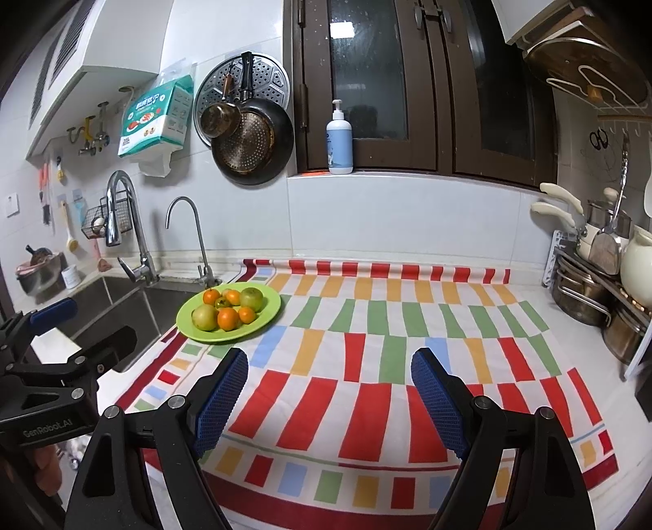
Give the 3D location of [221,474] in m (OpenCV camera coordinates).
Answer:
(-0.115, 0.207, 0.190)

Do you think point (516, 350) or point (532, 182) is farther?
point (532, 182)

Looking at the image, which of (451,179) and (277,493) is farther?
(451,179)

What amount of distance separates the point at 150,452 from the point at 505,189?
0.824m

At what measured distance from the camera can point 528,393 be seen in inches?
9.74

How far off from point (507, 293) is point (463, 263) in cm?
14.0

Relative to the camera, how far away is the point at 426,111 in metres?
0.491

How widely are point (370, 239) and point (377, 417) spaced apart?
1.407 ft

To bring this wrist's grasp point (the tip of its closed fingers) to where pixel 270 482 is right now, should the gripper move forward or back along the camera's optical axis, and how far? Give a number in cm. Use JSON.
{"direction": "forward", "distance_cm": 6.0}

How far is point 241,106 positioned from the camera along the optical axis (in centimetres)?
46.0

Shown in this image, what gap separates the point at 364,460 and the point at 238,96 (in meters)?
0.755

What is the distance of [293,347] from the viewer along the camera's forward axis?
0.391 m

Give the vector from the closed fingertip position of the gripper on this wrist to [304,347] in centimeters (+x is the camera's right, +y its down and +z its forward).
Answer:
(-4.1, 7.1, 26.1)

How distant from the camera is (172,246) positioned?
0.729m

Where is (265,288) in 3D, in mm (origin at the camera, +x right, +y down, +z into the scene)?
(-140, 19, 543)

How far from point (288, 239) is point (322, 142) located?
274 millimetres

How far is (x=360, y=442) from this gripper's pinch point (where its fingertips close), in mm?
180

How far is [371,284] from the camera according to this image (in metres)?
0.580

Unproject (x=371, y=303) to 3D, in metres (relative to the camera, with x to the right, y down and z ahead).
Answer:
(0.086, 0.048, 0.504)

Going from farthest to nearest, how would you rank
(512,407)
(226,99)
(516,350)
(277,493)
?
1. (226,99)
2. (516,350)
3. (512,407)
4. (277,493)

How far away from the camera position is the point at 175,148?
519 mm

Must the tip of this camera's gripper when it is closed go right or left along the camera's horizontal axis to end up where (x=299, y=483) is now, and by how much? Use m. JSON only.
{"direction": "left", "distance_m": 0.031}

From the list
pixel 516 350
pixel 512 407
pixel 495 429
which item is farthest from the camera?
pixel 516 350

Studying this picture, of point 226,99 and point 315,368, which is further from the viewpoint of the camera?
point 226,99

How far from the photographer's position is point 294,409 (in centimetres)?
28.0

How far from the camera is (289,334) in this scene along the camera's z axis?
0.421 m

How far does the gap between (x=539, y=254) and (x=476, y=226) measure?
22.8 centimetres
